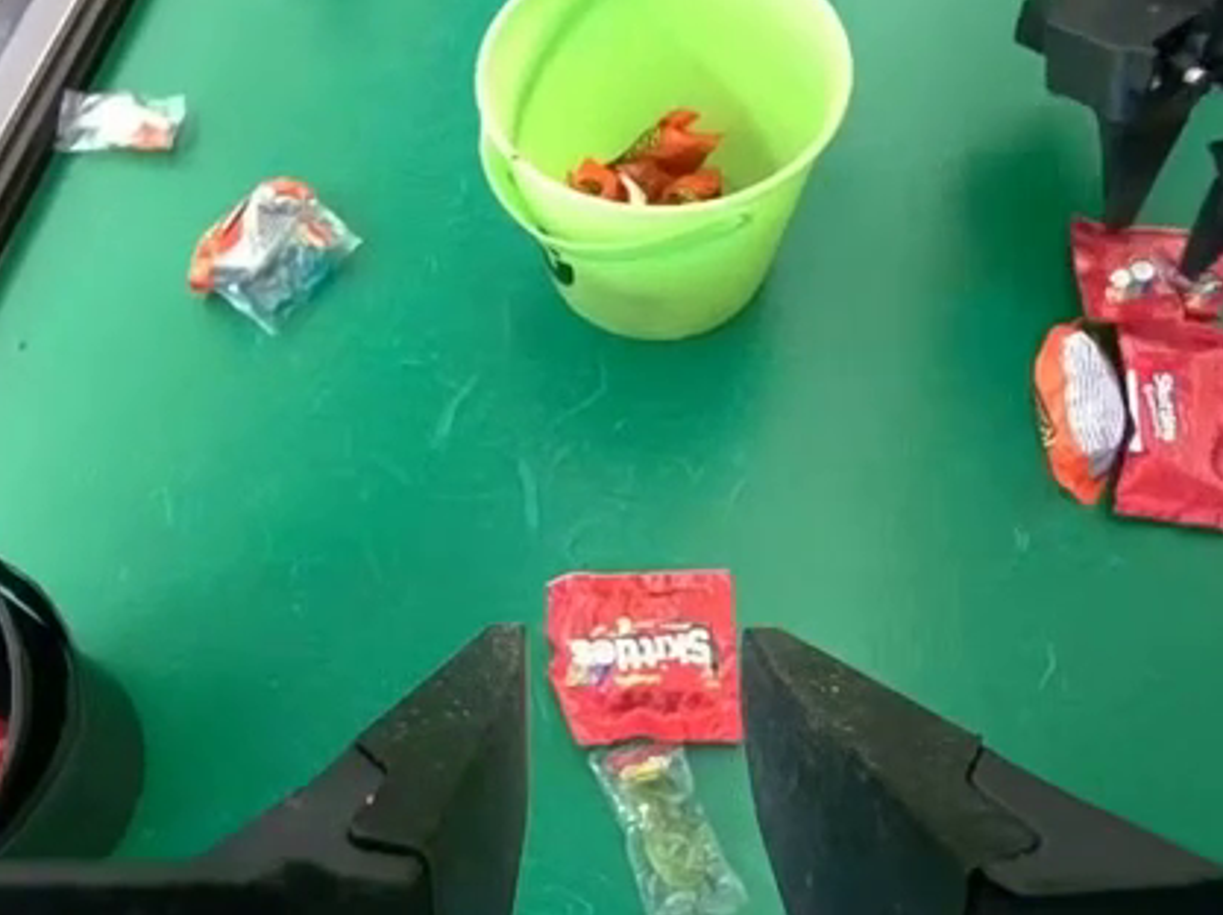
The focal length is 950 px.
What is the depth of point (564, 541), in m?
0.42
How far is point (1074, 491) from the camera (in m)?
0.41
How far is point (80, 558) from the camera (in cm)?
44.3
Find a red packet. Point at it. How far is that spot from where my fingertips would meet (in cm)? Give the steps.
Where the fingertips would meet: at (639, 668), depth ≈ 11.0 cm
Red packet: at (643, 640), depth ≈ 39.5 cm
Forward = object depth - fingertip depth = 39.5 - 11.0 = 28.5 cm
Right of the fingertips ≈ 2.8 cm
Down from the fingertips ≈ 3.8 cm
Distance = sqrt(forward^2 + right^2 + down^2) = sqrt(28.5^2 + 2.8^2 + 3.8^2) = 28.9 cm
